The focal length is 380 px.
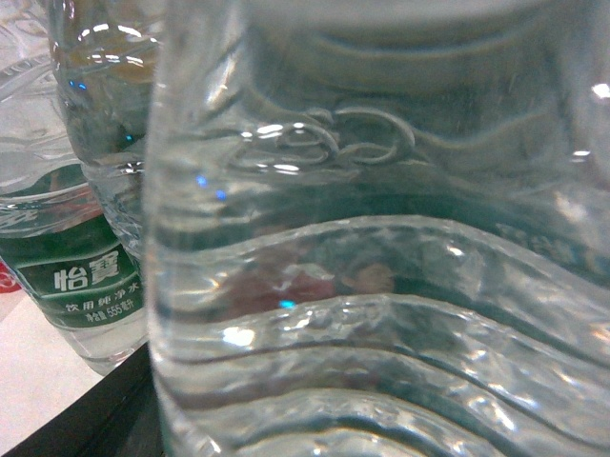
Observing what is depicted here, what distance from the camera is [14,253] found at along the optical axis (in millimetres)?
133

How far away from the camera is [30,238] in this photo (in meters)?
0.128

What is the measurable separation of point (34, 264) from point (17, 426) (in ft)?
0.411

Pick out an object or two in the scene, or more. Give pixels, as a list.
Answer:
- clear ribbed bottle (381,287)

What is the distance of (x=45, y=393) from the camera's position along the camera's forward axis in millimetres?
214

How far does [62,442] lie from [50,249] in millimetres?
93

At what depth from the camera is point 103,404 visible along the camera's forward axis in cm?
6.7

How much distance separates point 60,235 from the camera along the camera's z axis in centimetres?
13.0

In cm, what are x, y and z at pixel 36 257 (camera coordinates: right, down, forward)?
(-9.7, 0.7, 13.4)

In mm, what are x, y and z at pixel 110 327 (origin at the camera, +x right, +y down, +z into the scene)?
(-88, 39, 166)

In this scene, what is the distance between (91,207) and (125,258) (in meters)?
0.029

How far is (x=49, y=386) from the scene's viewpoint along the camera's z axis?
0.217 m

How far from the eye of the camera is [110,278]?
0.493 ft

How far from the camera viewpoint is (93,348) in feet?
0.588
